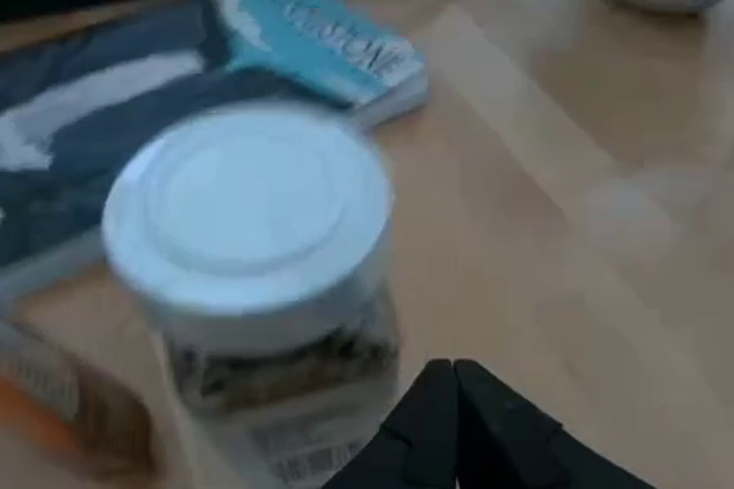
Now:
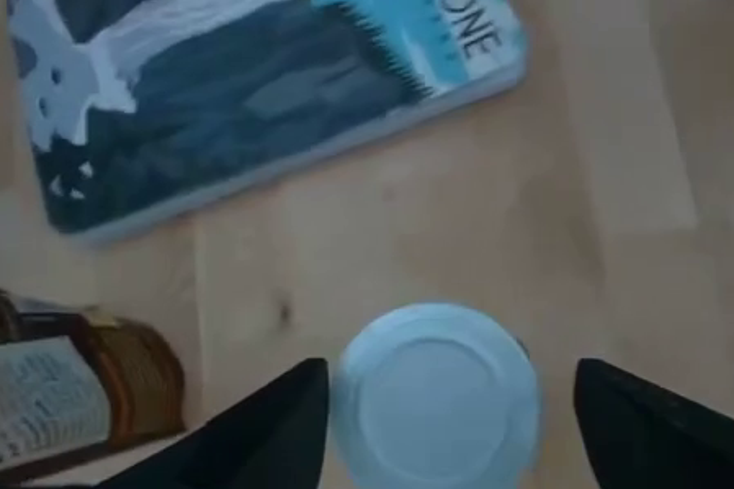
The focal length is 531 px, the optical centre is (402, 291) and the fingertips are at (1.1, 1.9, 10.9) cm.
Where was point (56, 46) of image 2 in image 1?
out of view
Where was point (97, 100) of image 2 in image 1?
[4, 163]
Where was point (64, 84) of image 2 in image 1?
out of view
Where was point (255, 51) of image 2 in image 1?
[178, 106]
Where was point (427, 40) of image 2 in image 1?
[341, 71]
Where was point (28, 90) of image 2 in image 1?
out of view
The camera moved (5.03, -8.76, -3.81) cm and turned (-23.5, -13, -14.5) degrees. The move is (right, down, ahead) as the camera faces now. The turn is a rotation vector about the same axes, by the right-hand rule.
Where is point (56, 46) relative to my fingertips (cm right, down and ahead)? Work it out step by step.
In image 1: out of view, so can't triangulate
Estimated depth ≈ 24.7 cm
Right of the camera ≈ -16.3 cm
Down from the camera ≈ -11.6 cm
Offset = (right, down, depth) - fingertips = (-16.3, -11.6, 24.7) - (1.1, 1.9, 10.9) = (-17.4, -13.5, 13.8) cm
Would closing now pinch that exact spot? no
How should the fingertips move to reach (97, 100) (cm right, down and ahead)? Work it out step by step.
In image 1: (4, 163)
Lens distortion: small
Corrected for the turn = (4, 163) rotated by (23.5, 13, 14.5) degrees = (174, -168)
Disparity in y = -168 - 100 = -268 px
Pixels from centre = -168 - 291 = -459 px
Depth = (focal length × move down - pixels from centre × move ahead) / disparity = (531 × (-8.76) - (-459) × (-3.81)) / (-268) = (-4651.56 - 1748.79) / (-268) = -6400.35 / (-268) = 23.9 cm
Right of the camera ≈ -13.9 cm
Down from the camera ≈ -8.7 cm
Offset = (right, down, depth) - fingertips = (-13.9, -8.7, 23.9) - (1.1, 1.9, 10.9) = (-15.0, -10.6, 13.0) cm
Would closing now pinch that exact spot? no
